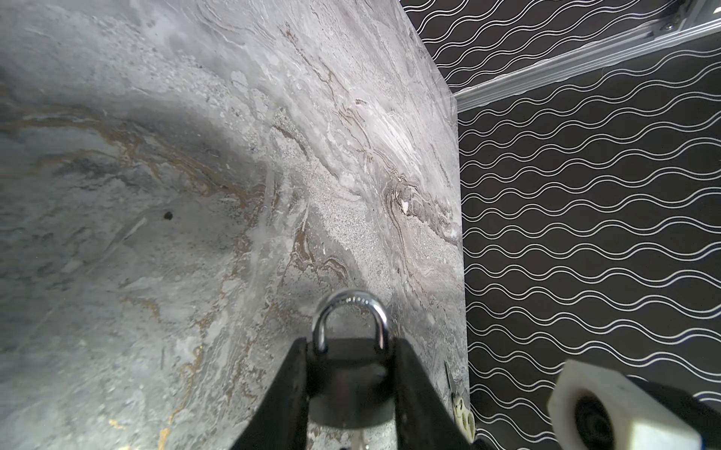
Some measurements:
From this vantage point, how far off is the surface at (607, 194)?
Approx. 48.4 cm
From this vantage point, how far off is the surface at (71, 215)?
Approx. 10.6 cm
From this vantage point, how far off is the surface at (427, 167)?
Approx. 44.4 cm
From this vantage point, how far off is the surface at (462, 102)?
Approx. 67.8 cm
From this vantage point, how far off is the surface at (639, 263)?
Approx. 44.1 cm
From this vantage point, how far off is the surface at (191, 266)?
Approx. 14.0 cm
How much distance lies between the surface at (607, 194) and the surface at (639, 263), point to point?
Approx. 12.3 cm
